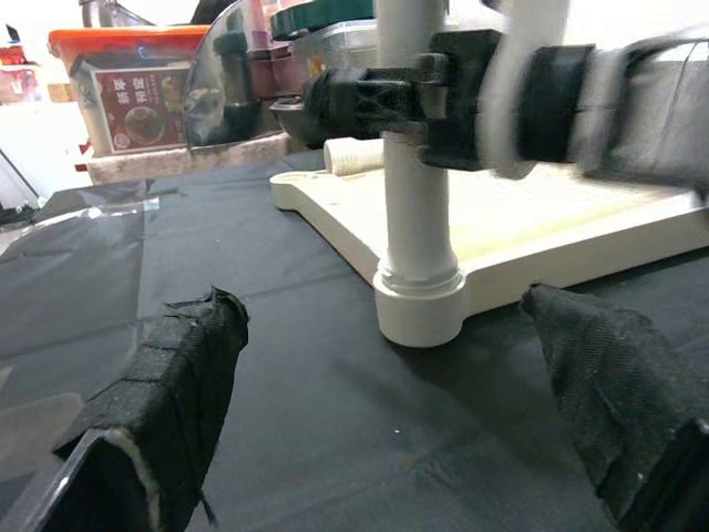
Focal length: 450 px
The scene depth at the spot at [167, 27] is 106 centimetres.
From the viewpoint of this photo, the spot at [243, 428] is 22 centimetres away.
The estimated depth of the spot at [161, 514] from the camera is 7 centimetres.
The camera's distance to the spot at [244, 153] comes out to 118 centimetres.
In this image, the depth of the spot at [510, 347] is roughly 26 centimetres.
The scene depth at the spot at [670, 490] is 6 centimetres.
